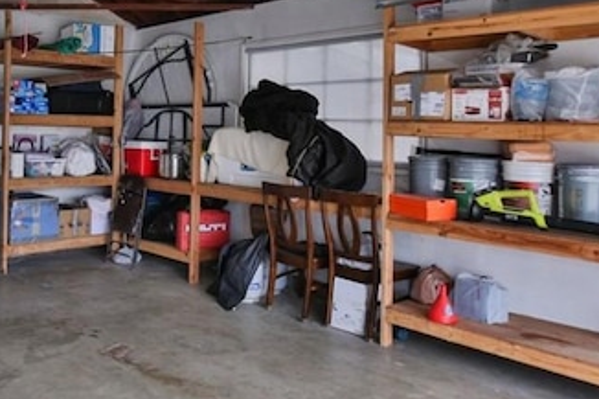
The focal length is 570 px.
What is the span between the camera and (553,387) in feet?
12.4

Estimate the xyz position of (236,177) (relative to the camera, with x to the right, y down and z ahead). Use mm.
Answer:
(-629, -221, 5524)

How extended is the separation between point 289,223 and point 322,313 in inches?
30.0

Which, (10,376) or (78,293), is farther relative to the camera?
(78,293)

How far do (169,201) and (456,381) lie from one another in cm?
348

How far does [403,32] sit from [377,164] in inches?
58.1

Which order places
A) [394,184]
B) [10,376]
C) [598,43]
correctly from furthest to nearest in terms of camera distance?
[394,184] > [598,43] > [10,376]

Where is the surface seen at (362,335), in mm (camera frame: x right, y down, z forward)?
(415, 945, 4350)

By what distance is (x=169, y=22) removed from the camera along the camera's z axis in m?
6.59

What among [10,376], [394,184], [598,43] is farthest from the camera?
[394,184]

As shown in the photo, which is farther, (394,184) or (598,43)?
(394,184)

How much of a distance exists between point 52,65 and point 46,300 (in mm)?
2674

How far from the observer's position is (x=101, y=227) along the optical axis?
6.16 meters

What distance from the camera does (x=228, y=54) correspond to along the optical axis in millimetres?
6021

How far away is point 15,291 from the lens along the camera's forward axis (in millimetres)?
4798

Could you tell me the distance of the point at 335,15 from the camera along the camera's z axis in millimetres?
5163

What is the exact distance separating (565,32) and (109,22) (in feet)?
17.0

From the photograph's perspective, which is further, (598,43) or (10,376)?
(598,43)

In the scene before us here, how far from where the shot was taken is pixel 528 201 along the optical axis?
3.68 metres

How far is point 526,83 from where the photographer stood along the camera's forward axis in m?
3.55

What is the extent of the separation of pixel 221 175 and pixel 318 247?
4.63ft

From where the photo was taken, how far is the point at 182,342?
3.94 metres

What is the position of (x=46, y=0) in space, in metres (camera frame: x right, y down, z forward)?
(-2.96, -2.32, 6.12)
